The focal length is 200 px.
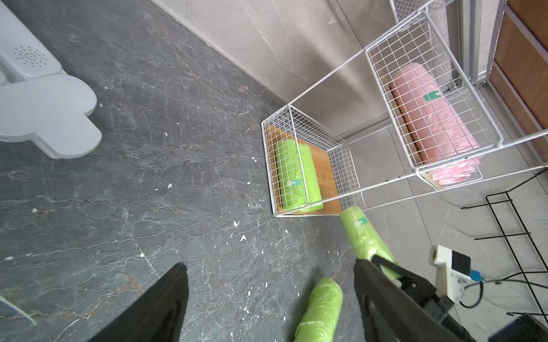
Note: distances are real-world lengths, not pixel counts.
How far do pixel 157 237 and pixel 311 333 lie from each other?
266 millimetres

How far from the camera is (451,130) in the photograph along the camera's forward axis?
23.1 cm

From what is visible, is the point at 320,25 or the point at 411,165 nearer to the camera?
the point at 411,165

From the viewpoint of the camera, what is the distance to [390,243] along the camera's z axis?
0.663 metres

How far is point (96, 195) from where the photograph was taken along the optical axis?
0.645 feet

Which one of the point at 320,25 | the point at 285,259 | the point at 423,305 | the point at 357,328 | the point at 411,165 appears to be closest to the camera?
the point at 411,165

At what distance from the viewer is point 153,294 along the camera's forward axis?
2.98 inches

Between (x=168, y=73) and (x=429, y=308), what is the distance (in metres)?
0.500

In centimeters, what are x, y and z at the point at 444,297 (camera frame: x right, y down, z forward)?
(24.2, 16.9, 28.6)

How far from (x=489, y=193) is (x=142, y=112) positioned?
31.79 inches

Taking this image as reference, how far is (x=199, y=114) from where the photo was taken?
1.061 ft

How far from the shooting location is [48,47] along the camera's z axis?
0.662ft

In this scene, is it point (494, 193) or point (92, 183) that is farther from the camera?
point (494, 193)

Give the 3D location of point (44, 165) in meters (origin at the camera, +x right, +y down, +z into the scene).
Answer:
(-0.209, -0.005, 0.176)

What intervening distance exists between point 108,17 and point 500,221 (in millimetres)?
897

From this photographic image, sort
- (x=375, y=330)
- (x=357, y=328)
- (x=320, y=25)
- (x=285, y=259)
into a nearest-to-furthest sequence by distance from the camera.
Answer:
1. (x=375, y=330)
2. (x=285, y=259)
3. (x=320, y=25)
4. (x=357, y=328)

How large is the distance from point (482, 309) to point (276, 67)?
762 mm

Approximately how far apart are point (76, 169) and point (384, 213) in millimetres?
781

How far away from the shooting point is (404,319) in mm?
67

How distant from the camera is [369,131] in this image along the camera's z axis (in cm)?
77.2

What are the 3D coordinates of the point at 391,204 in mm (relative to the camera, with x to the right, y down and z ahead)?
(405, 107, 685)

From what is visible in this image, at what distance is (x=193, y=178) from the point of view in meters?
0.279
